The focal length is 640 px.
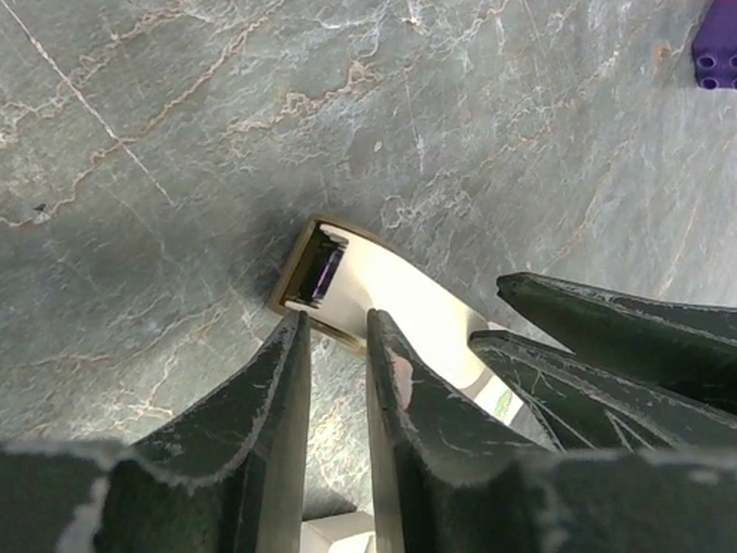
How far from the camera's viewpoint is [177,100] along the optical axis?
0.136 meters

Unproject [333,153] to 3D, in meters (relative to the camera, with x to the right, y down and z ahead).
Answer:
(-0.010, -0.033, 0.173)

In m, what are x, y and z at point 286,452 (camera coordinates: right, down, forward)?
(-0.011, 0.023, 0.085)

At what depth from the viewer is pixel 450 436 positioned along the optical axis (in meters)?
0.080

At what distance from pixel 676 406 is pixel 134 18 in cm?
15.1

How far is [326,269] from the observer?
0.153m

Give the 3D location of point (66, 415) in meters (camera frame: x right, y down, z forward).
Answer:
(-0.064, 0.029, 0.134)

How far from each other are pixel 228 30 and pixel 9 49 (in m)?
0.047

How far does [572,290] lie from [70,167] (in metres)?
0.130

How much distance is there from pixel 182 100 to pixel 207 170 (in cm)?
1.7

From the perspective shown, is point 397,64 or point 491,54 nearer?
point 397,64

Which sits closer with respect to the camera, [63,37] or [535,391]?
[63,37]

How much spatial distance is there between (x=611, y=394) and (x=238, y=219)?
10.2cm

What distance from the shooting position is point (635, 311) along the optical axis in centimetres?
17.3

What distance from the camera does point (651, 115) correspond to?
0.329 meters

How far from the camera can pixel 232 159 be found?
150mm

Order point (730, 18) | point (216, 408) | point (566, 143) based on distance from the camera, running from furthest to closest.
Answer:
point (730, 18) → point (566, 143) → point (216, 408)

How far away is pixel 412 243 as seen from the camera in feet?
0.681

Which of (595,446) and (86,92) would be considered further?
(595,446)

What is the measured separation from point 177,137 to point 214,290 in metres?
0.038

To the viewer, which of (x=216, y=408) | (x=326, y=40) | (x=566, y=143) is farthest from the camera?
(x=566, y=143)

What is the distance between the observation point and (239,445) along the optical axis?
0.252 ft

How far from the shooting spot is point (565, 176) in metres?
0.275
